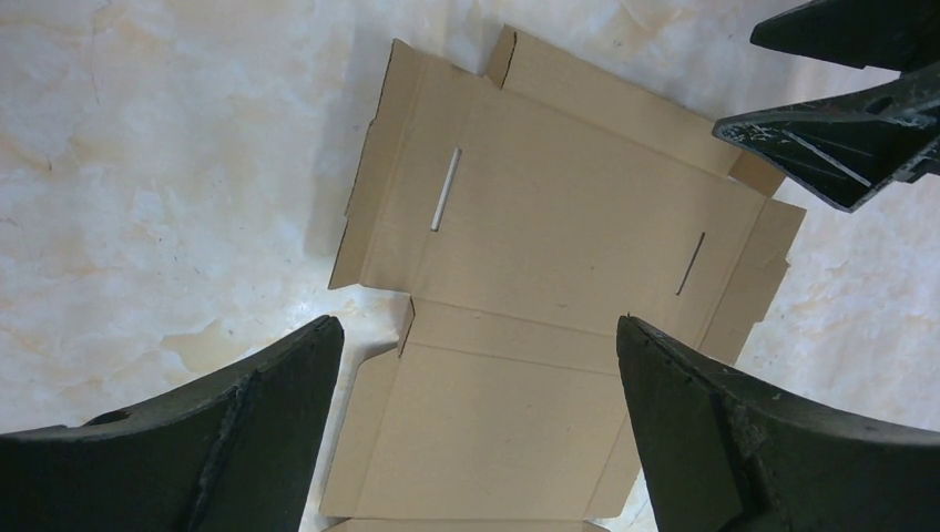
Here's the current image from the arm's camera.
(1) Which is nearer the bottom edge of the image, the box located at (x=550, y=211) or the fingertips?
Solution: the fingertips
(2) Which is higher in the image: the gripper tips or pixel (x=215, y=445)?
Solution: the gripper tips
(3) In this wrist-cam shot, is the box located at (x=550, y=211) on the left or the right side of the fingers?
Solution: right
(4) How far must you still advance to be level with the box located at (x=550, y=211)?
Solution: 141 millimetres
